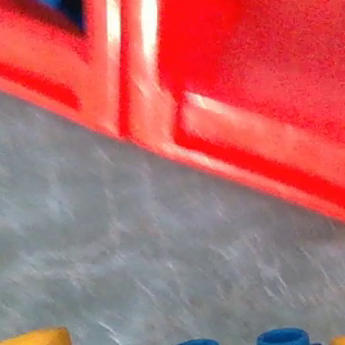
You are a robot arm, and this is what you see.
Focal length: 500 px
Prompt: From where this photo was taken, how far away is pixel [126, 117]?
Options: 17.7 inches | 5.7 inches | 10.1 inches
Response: 5.7 inches

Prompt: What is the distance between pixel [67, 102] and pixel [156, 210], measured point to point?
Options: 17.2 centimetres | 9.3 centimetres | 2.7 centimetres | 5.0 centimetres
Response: 5.0 centimetres

